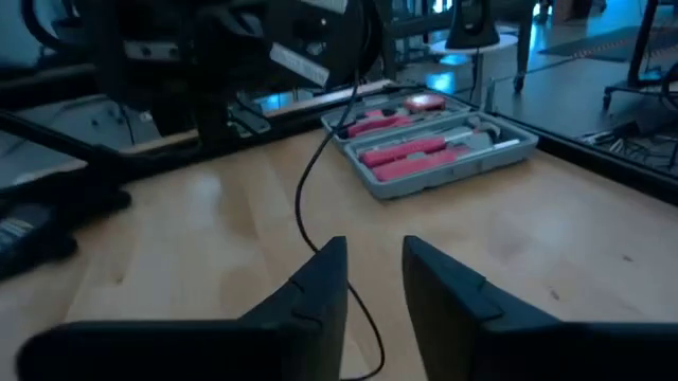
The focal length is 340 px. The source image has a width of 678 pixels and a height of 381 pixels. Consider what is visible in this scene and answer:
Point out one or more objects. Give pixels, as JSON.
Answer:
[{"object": "cord", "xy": [298, 200]}]

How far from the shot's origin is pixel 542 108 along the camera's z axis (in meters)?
2.422

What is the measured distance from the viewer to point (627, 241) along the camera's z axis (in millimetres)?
271

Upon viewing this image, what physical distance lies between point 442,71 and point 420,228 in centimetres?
346.5

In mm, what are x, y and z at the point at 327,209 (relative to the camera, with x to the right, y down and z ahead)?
(-15, 19, 376)

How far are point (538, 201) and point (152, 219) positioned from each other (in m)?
0.430

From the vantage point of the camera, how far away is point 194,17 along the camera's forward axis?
23.4cm

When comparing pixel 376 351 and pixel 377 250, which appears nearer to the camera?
pixel 376 351

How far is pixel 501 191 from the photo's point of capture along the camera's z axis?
0.356 meters

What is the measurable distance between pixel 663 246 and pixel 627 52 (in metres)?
3.898

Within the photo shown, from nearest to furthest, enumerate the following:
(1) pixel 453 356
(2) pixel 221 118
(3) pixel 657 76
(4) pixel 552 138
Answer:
(1) pixel 453 356
(4) pixel 552 138
(2) pixel 221 118
(3) pixel 657 76

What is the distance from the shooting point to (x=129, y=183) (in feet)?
1.697

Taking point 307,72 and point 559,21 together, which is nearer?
point 307,72

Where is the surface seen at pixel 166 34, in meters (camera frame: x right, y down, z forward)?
(-0.115, -0.103, 0.225)

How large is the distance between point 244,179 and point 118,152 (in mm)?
210

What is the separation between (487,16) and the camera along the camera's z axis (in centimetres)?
153.0

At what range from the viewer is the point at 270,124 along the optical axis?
0.582 metres

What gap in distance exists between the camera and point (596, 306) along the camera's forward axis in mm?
227
